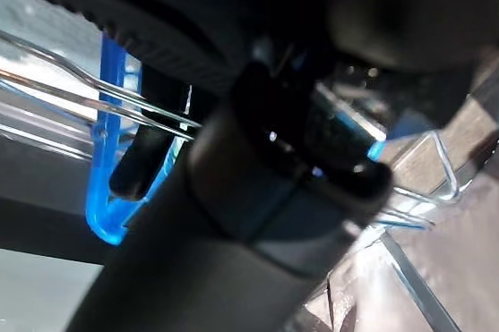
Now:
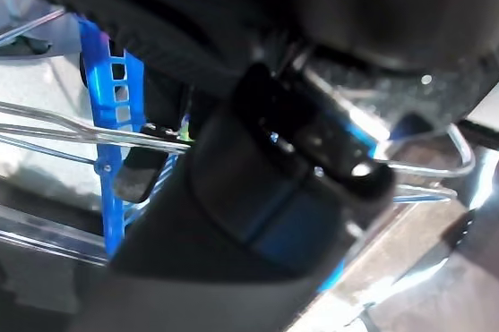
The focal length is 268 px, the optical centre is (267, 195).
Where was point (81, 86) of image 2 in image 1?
out of view
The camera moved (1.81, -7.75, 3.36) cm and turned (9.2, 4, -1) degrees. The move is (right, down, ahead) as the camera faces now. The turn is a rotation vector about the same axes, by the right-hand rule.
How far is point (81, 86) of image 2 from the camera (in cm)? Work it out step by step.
In image 1: out of view, so can't triangulate
Depth: about 43.5 cm
